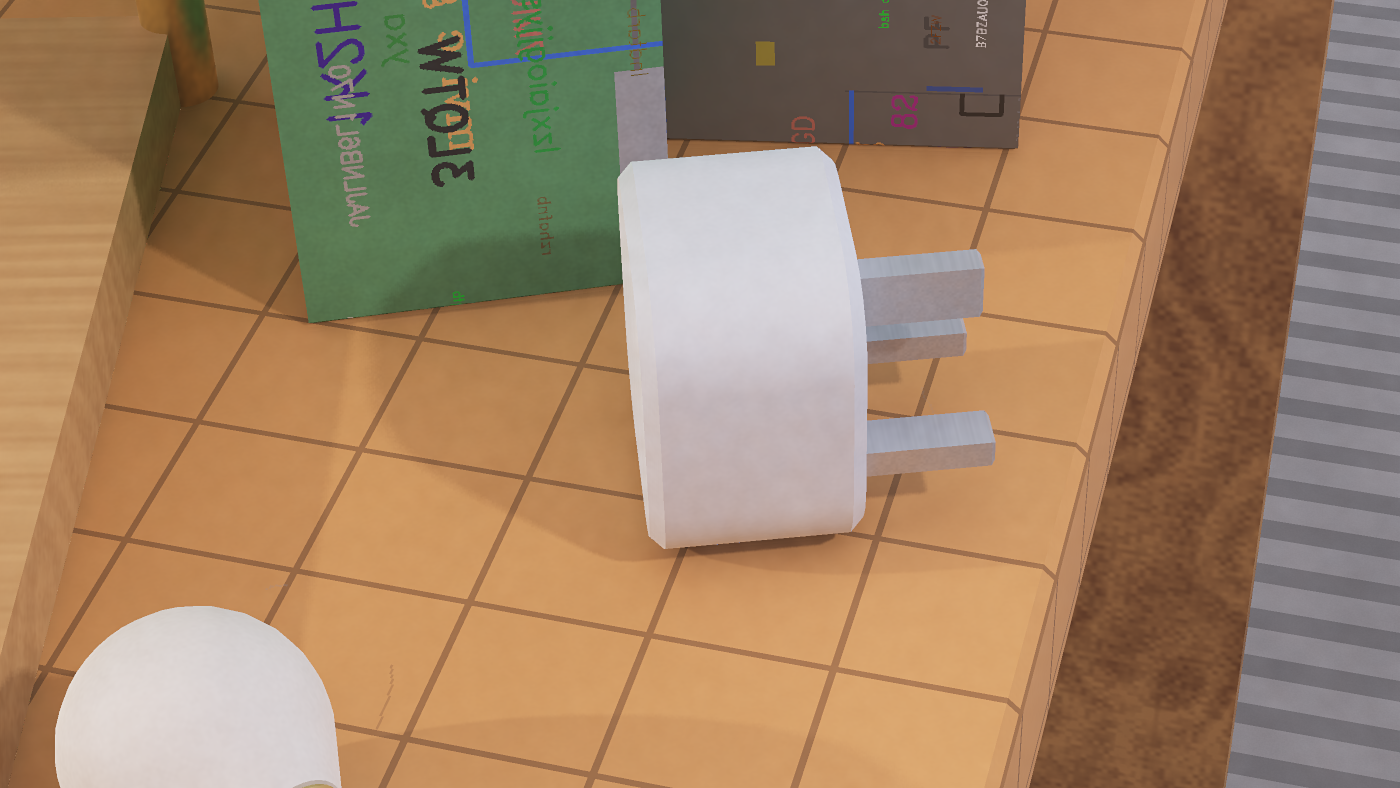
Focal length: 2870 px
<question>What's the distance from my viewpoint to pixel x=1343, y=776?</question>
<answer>1430 mm</answer>
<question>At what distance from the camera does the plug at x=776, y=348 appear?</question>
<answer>348 mm</answer>
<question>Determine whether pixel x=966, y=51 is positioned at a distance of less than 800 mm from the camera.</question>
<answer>yes</answer>
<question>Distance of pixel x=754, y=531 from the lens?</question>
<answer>367 mm</answer>
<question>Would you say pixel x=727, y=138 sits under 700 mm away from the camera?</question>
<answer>yes</answer>
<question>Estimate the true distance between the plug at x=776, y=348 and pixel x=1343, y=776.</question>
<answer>1143 mm</answer>
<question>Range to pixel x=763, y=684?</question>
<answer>358 mm</answer>
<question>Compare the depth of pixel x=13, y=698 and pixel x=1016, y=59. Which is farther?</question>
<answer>pixel x=1016, y=59</answer>
